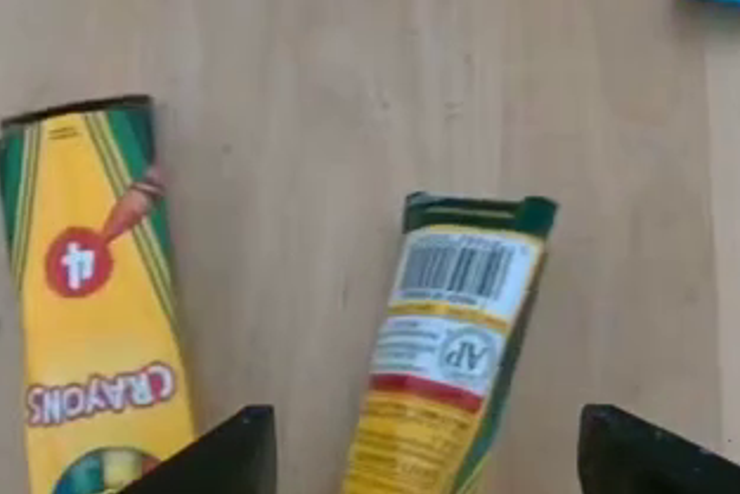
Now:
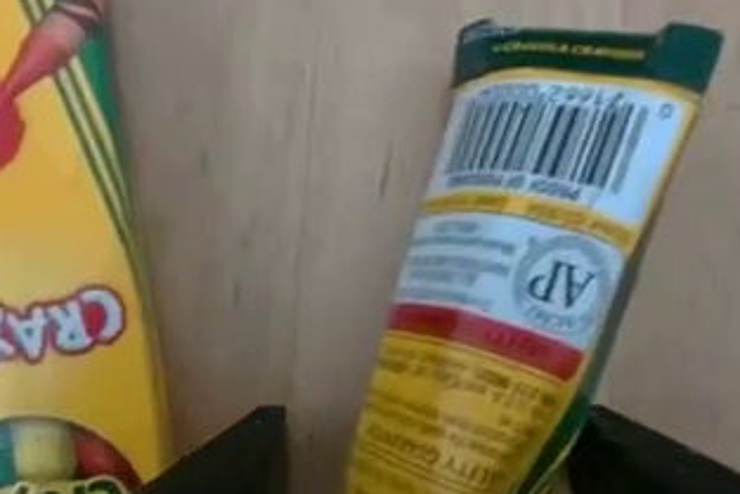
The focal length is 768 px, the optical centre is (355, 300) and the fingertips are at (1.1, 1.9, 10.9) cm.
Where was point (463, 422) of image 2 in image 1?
[411, 441]
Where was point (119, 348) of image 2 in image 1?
[172, 403]
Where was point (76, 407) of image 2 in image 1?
[144, 441]
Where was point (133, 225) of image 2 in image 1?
[181, 324]
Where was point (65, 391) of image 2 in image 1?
[137, 430]
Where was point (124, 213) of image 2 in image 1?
[175, 317]
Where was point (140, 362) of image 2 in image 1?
[186, 412]
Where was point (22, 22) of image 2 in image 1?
[111, 196]
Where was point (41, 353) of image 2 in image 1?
[122, 406]
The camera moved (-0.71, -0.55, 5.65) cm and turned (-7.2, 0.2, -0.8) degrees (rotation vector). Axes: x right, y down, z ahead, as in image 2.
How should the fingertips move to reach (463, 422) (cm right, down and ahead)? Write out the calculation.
In image 1: (411, 441)
Lens distortion: small
With the camera's turn undone = (411, 441) rotated by (7.2, -0.2, 0.8) degrees = (406, 344)
Parallax in y = 344 − 422 = -78 px
Pixels from centre = 344 − 300 = 44 px
Depth = (focal length × move down − pixels from centre × move ahead) ÷ parallax = (768 × (-0.55) − 44 × 5.65) ÷ (-78) = (-422.4 − 248.6) ÷ (-78) = -671 ÷ (-78) = 8.6 cm
Right of the camera = (x − centre x) × depth ÷ focal length = (463 − 355) × 8.6 ÷ 768 = 1.2 cm
Down from the camera = (y − centre y) × depth ÷ focal length = (422 − 300) × 8.6 ÷ 768 = 1.4 cm
From the fingertips = (right, down, depth) − fingertips = (1.2, 1.4, 8.6) − (1.1, 1.9, 10.9) = (0.1, -0.5, -2.3) cm
Between the fingers? maybe
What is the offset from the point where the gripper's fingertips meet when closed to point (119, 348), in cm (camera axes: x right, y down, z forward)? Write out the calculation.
In image 1: (172, 403)
Lens distortion: small
With the camera's turn undone = (172, 403) rotated by (7.2, -0.2, 0.8) degrees = (170, 303)
Parallax in x = 170 − 119 = 51 px
Pixels from centre = 170 − 355 = -185 px
Depth = (focal length × move right − pixels from centre × move ahead) ÷ parallax = (768 × (-0.71) − (-185) × 5.65) ÷ 51 = (-545.28 − (-1045.25)) ÷ 51 = 499.97 ÷ 51 = 9.8 cm
Right of the camera = (x − centre x) × depth ÷ focal length = (119 − 355) × 9.8 ÷ 768 = -3.0 cm
Down from the camera = (y − centre y) × depth ÷ focal length = (348 − 300) × 9.8 ÷ 768 = 0.6 cm
From the fingertips = (right, down, depth) − fingertips = (-3.0, 0.6, 9.8) − (1.1, 1.9, 10.9) = (-4.1, -1.3, -1.1) cm
Between the fingers? maybe
